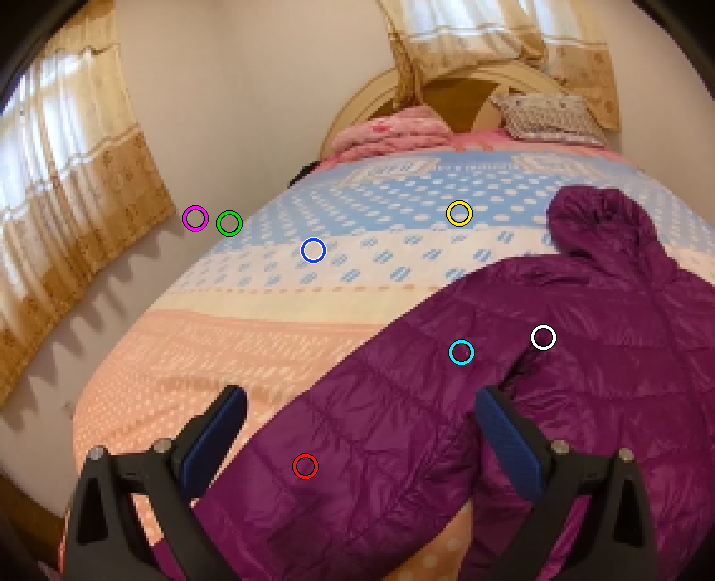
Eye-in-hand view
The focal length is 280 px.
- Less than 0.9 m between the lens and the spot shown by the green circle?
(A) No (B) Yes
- A
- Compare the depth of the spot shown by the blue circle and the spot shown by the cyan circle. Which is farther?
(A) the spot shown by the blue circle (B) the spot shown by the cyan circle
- A
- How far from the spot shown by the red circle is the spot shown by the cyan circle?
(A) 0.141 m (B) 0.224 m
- A
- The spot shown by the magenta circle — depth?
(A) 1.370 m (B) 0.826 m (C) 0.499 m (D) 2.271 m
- A
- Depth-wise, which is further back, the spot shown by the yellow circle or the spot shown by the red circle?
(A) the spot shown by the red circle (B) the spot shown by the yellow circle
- B
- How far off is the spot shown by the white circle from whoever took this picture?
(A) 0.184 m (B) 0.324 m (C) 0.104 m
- A
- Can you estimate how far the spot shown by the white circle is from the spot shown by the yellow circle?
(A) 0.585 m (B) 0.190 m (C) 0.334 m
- C
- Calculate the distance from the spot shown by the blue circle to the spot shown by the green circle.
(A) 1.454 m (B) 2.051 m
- A
